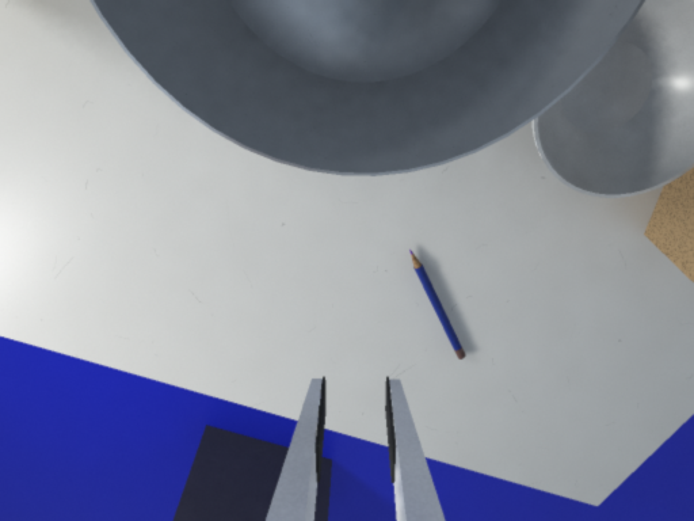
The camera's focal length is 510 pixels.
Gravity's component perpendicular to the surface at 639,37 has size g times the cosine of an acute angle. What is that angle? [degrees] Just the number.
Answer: 42
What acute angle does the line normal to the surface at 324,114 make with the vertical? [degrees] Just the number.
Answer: 87
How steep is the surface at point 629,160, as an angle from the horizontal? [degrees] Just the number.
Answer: 54
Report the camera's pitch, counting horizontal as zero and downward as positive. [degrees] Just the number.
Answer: 60
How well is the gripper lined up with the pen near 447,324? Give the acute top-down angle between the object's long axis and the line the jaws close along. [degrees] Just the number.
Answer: 64
